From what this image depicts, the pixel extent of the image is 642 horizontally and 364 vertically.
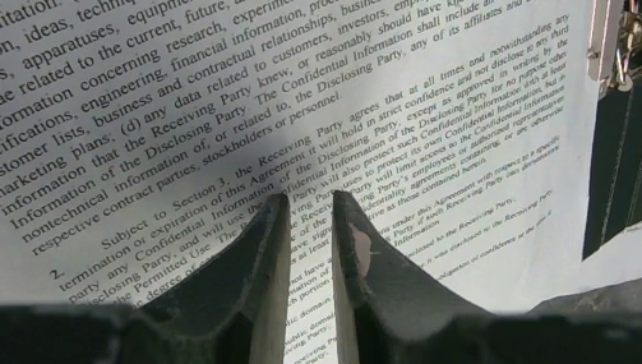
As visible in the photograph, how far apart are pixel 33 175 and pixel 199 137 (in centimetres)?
3.6

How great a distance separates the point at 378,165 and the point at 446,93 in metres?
0.029

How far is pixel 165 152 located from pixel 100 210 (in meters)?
0.019

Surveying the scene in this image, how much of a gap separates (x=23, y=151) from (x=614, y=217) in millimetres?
262

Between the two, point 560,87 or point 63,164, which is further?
point 560,87

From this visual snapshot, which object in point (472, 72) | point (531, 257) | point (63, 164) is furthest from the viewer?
point (531, 257)

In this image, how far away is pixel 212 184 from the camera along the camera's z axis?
137mm

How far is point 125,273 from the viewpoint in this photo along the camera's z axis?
13.7 cm

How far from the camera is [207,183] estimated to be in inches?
5.34

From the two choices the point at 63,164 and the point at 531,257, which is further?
the point at 531,257

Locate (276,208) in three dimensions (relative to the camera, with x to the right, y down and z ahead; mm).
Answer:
(-10, 6, 127)

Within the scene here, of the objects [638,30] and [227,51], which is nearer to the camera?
[227,51]

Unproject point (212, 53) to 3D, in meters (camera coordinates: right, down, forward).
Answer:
(-0.024, -0.028, 0.118)

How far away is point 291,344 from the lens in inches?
7.43

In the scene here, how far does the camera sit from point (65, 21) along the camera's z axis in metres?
0.099

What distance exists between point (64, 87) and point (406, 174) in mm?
103

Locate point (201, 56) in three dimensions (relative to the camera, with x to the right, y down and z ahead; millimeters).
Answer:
(-26, -27, 117)

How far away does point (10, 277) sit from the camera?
121 millimetres

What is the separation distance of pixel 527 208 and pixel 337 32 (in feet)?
0.422

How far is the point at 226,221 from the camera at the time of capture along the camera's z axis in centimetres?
14.6

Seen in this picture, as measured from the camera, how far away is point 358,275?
90 mm

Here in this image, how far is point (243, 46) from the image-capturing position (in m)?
0.121

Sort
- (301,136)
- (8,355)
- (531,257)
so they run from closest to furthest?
(8,355) → (301,136) → (531,257)
